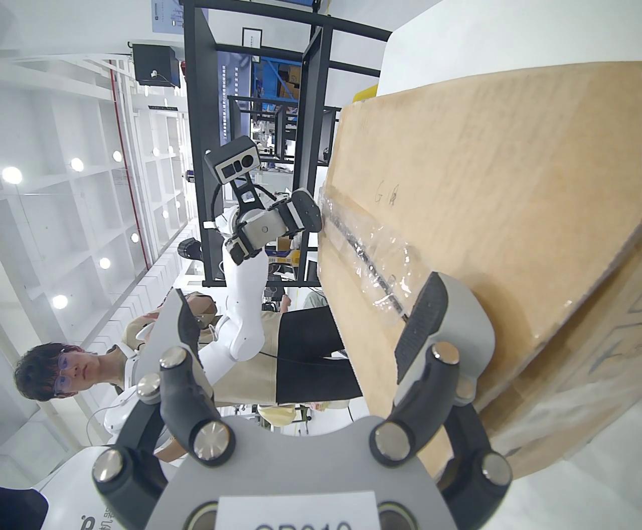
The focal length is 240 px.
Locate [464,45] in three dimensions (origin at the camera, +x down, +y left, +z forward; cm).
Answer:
(-28.9, -19.4, 29.8)

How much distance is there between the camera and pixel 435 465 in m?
0.111

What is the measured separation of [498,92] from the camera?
92mm

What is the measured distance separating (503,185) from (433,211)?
0.031 metres

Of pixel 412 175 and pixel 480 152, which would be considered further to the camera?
pixel 412 175

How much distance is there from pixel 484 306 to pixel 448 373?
3.4 centimetres

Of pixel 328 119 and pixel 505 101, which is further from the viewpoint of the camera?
pixel 328 119

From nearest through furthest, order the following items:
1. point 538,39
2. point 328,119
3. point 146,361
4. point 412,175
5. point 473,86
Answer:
point 146,361, point 473,86, point 412,175, point 538,39, point 328,119

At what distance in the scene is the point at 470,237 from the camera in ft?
0.310

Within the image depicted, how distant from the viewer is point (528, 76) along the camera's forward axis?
80mm

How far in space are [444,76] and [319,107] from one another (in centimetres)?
41.4

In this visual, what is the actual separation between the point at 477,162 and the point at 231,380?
84.7 cm

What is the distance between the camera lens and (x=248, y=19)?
298.7 centimetres

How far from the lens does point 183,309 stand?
0.096 m

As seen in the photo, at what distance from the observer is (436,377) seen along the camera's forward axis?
6.9 cm

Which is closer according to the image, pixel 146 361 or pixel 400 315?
pixel 146 361

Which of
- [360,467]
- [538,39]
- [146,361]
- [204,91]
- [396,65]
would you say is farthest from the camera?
[204,91]

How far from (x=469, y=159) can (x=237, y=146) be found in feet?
1.004

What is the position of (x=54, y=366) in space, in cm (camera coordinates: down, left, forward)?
(31.7, 81.5, 68.9)

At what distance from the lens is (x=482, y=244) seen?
92 mm

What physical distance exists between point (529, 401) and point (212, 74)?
1.032 metres

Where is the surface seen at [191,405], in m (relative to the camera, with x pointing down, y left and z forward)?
(0.038, 0.034, 0.064)

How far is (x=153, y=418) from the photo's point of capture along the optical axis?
0.070 metres
